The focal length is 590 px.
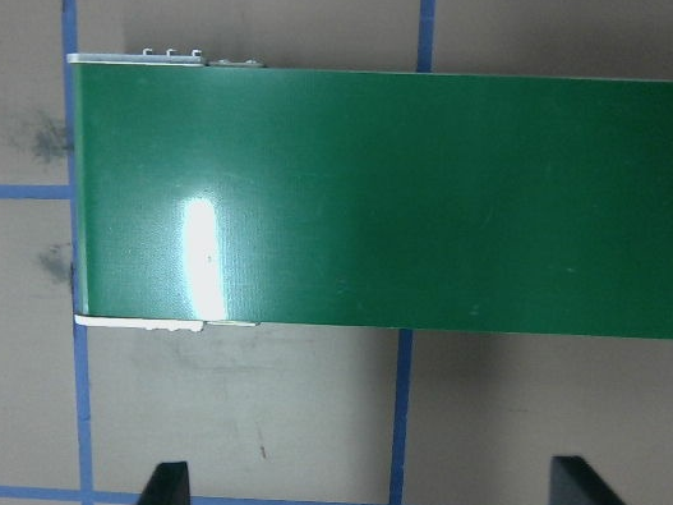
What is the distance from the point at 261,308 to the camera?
36.1 centimetres

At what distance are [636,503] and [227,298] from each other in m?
0.350

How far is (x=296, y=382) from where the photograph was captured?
17.37 inches

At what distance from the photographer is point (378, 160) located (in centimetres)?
34.9

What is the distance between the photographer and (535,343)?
43.4 centimetres

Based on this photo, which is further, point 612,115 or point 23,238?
point 23,238

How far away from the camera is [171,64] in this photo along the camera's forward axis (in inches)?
13.33

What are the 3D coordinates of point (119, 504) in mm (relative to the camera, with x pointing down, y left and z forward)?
(198, 171, 459)

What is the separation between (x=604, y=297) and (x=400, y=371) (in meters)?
0.152

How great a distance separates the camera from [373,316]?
361 mm

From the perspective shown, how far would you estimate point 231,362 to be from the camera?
1.440 feet

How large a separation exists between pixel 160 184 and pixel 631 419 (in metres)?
0.375

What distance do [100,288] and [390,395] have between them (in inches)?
8.66

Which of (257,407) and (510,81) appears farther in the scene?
(257,407)

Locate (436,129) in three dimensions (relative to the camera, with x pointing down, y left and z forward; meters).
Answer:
(-0.071, -0.058, 0.347)

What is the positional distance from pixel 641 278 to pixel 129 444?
1.243ft

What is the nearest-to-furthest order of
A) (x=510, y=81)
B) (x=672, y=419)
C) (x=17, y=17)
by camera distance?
(x=510, y=81), (x=17, y=17), (x=672, y=419)

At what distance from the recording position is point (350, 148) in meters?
0.349

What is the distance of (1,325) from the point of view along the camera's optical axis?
43.6 cm

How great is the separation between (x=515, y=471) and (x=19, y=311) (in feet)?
1.286

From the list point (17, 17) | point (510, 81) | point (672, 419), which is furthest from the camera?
point (672, 419)

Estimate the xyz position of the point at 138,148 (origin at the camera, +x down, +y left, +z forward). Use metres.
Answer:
(-0.061, 0.117, 0.348)

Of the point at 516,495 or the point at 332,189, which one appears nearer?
the point at 332,189
